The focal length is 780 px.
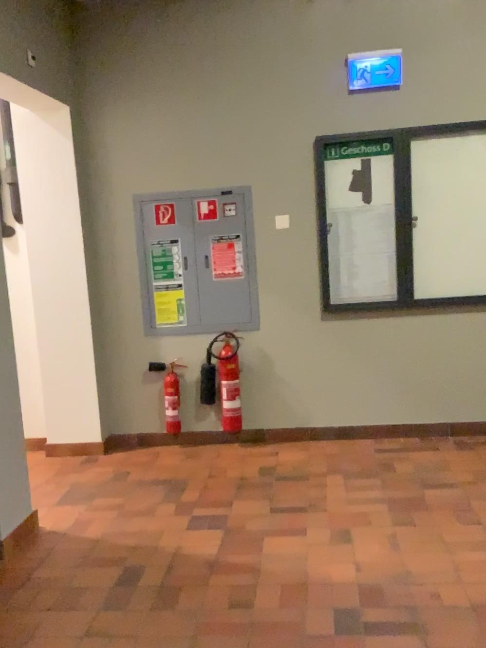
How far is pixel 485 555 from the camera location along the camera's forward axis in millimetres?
3285

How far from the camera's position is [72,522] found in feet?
12.9

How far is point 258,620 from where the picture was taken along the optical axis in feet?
9.26

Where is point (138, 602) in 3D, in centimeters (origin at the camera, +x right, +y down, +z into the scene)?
(-41, 109, 301)

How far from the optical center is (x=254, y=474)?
4.61 m

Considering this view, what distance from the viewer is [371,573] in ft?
10.4

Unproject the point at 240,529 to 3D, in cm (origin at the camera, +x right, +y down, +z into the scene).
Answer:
(-1, 99, 374)

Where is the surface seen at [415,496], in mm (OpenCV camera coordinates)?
(897, 898, 4050)

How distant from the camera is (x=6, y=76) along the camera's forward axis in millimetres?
4068

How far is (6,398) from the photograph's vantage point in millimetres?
3740

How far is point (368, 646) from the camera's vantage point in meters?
2.60

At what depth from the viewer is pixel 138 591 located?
10.2 ft
